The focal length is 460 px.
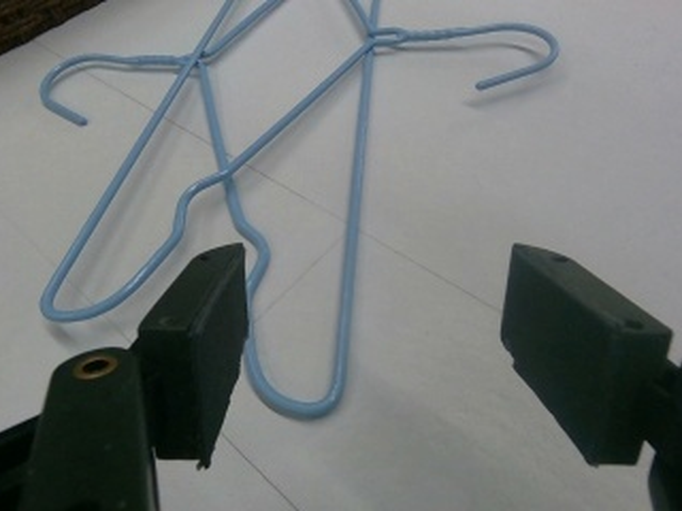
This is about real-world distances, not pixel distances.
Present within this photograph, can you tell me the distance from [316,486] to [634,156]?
7.47 inches

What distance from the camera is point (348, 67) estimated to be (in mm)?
260

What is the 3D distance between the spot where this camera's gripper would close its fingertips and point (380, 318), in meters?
0.059

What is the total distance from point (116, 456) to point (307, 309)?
0.407 feet

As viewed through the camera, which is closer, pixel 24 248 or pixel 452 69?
pixel 24 248

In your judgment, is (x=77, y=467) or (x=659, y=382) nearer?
(x=77, y=467)

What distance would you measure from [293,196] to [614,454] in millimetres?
160

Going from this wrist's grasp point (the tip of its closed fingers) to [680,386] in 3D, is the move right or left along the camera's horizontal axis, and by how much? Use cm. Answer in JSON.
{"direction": "right", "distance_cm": 4.1}

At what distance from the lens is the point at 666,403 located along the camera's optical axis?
2.64 inches

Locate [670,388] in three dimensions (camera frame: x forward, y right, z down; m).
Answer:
(0.068, 0.048, 0.019)

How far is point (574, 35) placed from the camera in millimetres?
264

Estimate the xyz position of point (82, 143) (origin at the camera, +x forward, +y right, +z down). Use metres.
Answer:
(0.243, -0.138, -0.060)

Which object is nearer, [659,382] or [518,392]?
[659,382]

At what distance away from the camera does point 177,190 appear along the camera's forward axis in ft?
0.711

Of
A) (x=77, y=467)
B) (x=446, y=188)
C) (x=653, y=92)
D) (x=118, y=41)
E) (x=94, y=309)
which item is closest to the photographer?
(x=77, y=467)

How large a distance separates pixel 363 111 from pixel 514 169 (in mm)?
81

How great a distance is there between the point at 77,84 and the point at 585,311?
1.005 ft

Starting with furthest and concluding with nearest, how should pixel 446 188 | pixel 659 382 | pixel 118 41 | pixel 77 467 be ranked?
pixel 118 41 → pixel 446 188 → pixel 659 382 → pixel 77 467

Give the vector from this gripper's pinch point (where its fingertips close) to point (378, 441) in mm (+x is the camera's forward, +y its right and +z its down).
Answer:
(31, 4, 51)

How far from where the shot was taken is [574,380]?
0.256 feet

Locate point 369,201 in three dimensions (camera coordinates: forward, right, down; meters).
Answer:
(0.202, 0.012, -0.024)

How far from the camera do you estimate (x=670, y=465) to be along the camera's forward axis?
0.211ft

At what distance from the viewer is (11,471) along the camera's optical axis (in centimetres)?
6.0

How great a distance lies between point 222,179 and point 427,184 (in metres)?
0.094

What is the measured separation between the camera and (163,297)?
0.252 ft

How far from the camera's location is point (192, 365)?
0.068 metres

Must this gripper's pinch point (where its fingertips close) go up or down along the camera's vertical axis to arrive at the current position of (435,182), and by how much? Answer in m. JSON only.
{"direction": "up", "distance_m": 0.039}
